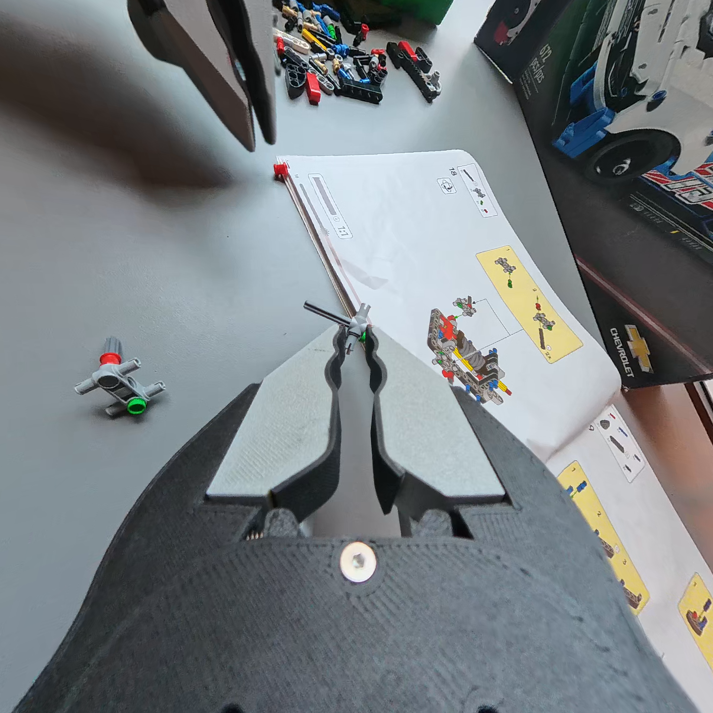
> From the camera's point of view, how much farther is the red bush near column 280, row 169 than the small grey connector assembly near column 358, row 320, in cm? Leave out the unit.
5.7
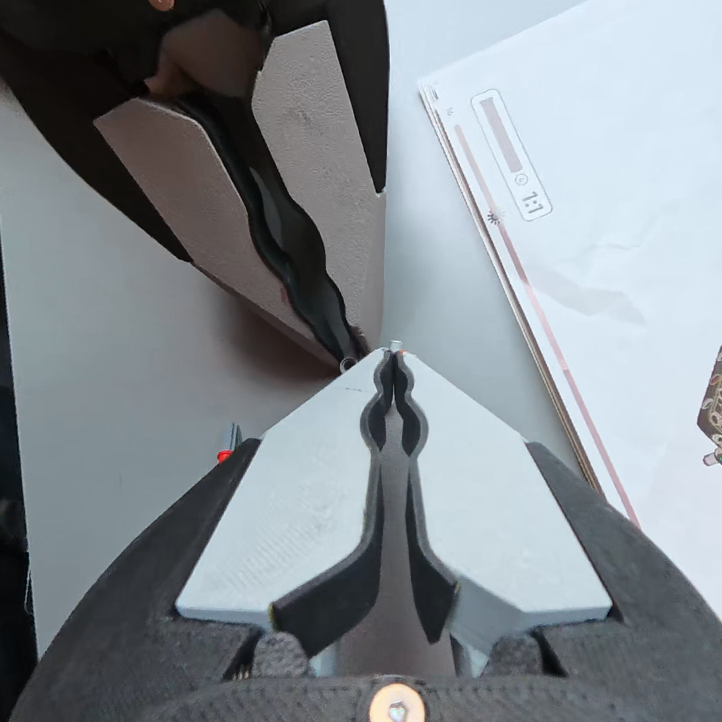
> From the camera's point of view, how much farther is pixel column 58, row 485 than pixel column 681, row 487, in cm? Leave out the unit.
6.6
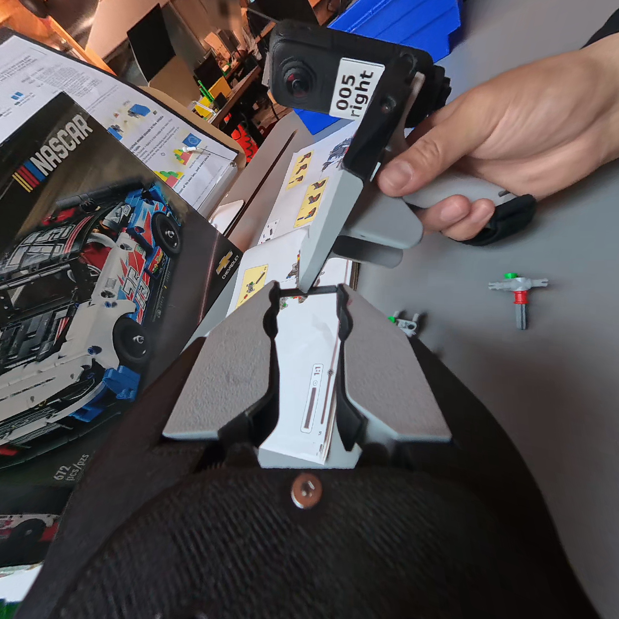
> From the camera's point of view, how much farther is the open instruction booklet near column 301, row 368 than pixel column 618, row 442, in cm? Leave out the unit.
12.2
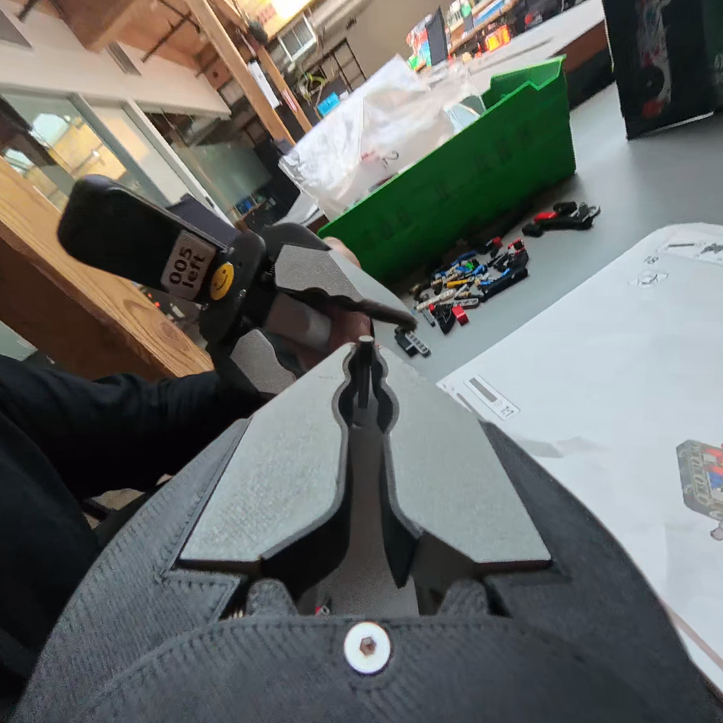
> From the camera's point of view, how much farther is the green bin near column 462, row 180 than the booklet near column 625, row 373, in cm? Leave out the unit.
21.5
